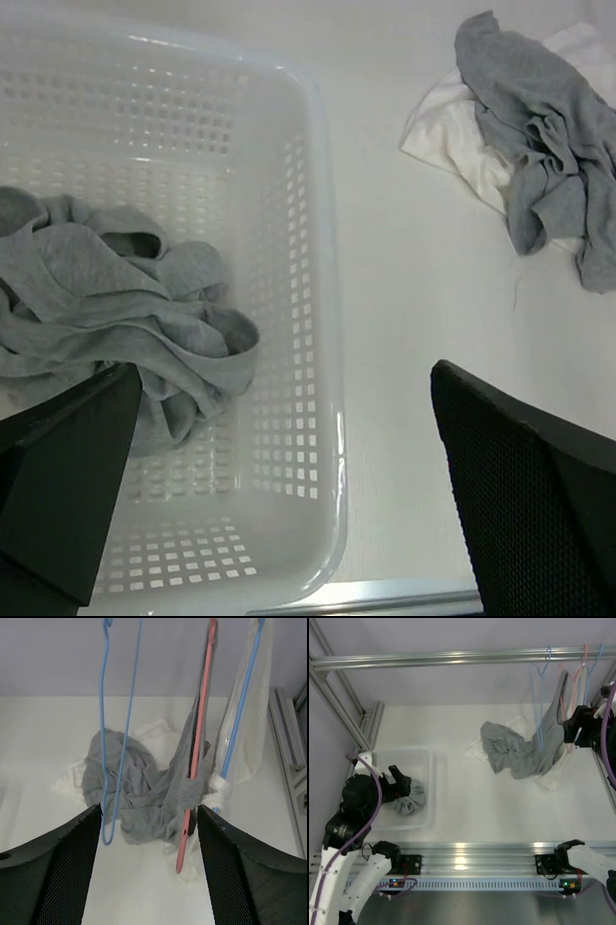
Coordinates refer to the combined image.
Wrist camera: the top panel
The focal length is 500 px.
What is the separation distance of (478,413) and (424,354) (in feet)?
1.14

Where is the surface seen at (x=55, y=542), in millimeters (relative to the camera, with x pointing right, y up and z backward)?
(-49, -46, -94)

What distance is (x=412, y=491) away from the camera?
0.42 meters

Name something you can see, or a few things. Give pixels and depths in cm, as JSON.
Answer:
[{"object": "basket", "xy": [318, 256], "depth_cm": 32.2}]

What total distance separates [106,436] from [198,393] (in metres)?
0.20

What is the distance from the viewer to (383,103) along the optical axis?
19.94 inches

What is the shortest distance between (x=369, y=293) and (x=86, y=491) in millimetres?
362

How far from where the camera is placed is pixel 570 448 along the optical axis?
0.08 metres

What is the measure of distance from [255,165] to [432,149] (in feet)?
0.65

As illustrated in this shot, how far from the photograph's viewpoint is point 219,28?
1.507 ft

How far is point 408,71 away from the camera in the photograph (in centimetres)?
52.8

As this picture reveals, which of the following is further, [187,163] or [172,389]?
[187,163]

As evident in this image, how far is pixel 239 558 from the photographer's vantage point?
29.0 centimetres

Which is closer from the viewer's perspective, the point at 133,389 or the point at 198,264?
the point at 133,389

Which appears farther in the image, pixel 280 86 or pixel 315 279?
pixel 280 86

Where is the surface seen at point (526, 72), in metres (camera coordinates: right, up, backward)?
(0.230, 0.248, -0.539)

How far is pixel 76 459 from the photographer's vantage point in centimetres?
10.3

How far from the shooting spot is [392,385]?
439 mm
